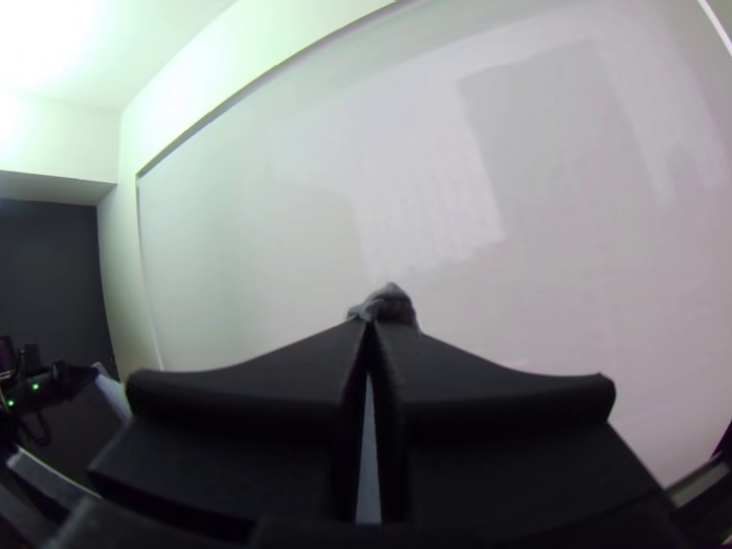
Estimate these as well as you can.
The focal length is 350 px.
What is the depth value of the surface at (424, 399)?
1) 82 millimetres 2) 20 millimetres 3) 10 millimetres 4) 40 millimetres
4) 40 millimetres
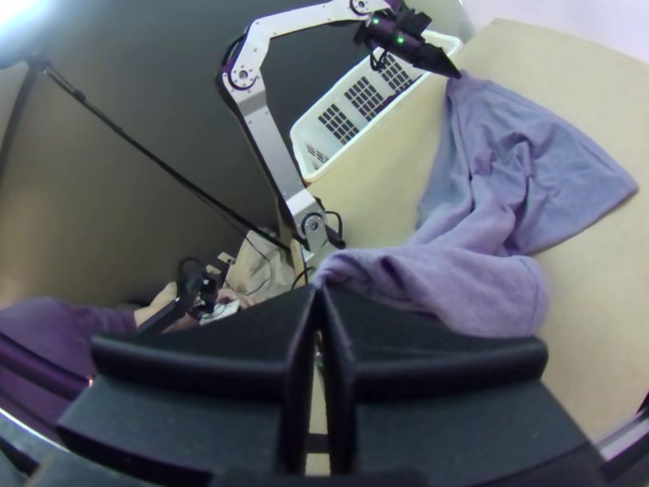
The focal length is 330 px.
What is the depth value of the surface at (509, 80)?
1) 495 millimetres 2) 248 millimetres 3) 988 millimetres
1) 495 millimetres
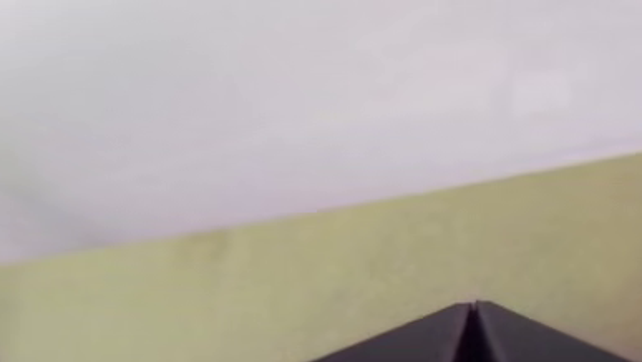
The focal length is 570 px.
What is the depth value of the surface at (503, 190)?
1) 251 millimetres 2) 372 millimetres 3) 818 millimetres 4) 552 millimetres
1) 251 millimetres
